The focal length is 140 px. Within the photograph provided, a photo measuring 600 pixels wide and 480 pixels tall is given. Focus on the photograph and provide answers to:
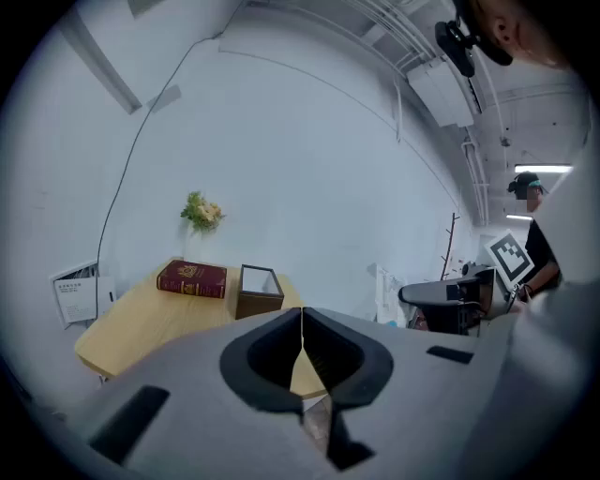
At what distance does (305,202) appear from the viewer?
0.76m

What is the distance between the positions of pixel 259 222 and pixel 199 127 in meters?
0.60

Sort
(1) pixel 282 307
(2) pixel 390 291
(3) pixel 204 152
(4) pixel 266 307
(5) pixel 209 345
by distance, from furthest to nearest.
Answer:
(3) pixel 204 152
(1) pixel 282 307
(4) pixel 266 307
(2) pixel 390 291
(5) pixel 209 345

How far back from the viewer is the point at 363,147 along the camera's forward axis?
862 mm

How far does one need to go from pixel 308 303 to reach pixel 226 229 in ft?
2.15

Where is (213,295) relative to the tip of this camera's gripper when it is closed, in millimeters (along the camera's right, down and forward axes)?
(-282, 124, 276)

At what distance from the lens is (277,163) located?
68.3cm

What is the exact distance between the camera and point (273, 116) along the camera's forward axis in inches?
25.00

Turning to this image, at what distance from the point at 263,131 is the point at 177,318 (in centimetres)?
86.2

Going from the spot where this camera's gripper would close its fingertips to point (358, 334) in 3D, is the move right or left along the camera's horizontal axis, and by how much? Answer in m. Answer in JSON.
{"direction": "right", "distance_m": 0.023}

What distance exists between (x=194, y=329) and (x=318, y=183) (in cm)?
82.5

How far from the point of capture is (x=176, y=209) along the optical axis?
538mm

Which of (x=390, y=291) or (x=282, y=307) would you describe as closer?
(x=390, y=291)

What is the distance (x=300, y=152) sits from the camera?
0.72 meters

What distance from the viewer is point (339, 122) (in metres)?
0.78

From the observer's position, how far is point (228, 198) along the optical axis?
0.62 metres

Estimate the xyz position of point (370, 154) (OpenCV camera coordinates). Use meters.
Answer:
(0.517, -0.629, 0.890)

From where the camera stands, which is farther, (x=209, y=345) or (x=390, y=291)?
(x=390, y=291)

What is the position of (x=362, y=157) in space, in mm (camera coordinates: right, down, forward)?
(432, -572, 867)

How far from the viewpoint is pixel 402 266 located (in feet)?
3.86

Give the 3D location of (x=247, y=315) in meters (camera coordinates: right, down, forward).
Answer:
(-0.149, 0.212, 0.351)

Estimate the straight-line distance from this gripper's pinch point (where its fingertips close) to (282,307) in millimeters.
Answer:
398

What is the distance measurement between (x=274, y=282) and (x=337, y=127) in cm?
99.5

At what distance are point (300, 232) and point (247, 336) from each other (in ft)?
2.35

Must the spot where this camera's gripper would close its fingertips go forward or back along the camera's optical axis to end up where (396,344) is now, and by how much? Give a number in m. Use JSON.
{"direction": "back", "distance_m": 0.058}

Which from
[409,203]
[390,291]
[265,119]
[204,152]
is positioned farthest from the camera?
[409,203]

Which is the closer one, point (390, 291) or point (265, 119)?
point (390, 291)
